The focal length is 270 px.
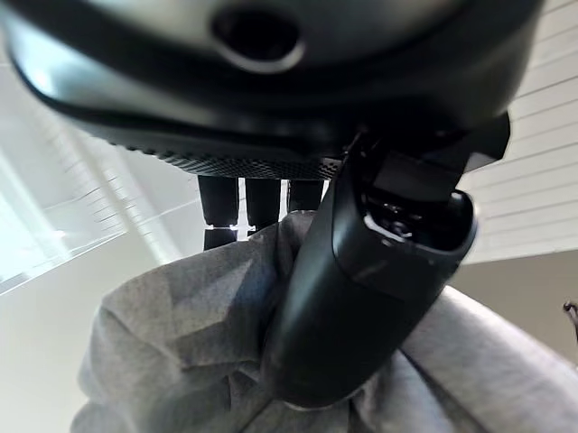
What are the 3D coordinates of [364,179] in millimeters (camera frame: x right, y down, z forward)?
(15, -11, 65)

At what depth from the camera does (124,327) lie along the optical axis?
0.080 metres

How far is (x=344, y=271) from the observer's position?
6.5 cm

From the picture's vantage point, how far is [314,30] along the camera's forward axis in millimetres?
46

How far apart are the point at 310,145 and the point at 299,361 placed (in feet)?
0.200

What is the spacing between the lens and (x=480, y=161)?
6.5cm

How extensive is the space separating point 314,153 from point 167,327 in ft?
0.214

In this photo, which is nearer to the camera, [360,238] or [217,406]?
[360,238]

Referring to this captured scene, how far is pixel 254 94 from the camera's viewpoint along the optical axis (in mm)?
54

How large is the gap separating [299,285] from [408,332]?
0.103 ft

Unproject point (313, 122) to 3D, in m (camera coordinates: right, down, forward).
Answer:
(0.003, -0.023, 0.060)

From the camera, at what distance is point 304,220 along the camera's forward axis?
0.309 feet

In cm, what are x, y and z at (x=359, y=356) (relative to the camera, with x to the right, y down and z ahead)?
(1.6, 3.6, 7.6)

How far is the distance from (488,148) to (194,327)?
91mm

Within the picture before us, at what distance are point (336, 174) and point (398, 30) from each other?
1.32 inches

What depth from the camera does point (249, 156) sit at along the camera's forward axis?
0.073 m

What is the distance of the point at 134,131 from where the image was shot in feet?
0.203

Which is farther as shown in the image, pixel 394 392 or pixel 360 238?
pixel 394 392

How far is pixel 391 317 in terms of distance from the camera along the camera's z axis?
69 millimetres
